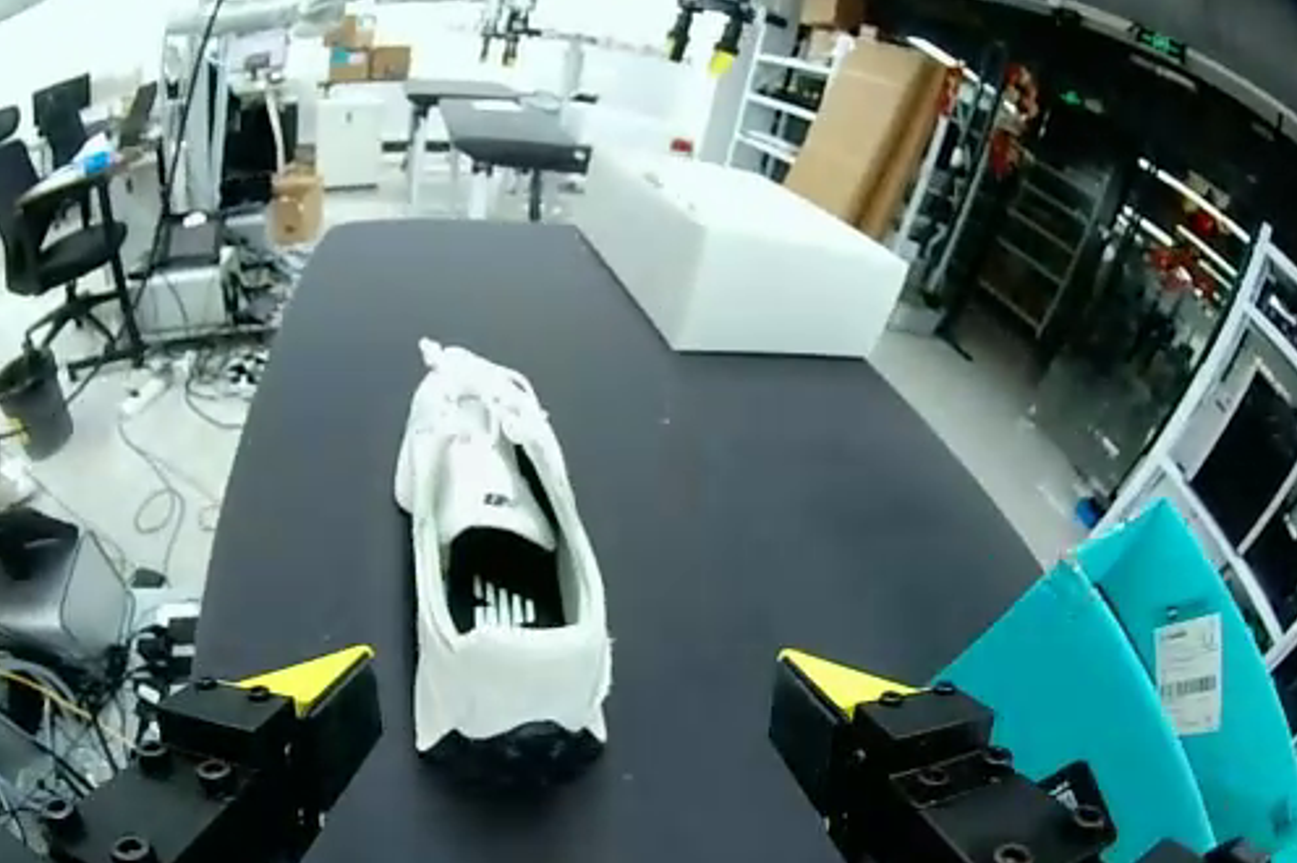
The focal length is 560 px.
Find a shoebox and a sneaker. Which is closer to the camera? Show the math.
Shoebox: pixel (728, 260), depth ≈ 50.0 cm
Sneaker: pixel (513, 639), depth ≈ 18.2 cm
Comparison: 18.2 < 50.0
Closer: sneaker
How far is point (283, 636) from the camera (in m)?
0.266
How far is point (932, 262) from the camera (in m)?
2.915
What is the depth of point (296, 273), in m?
1.935
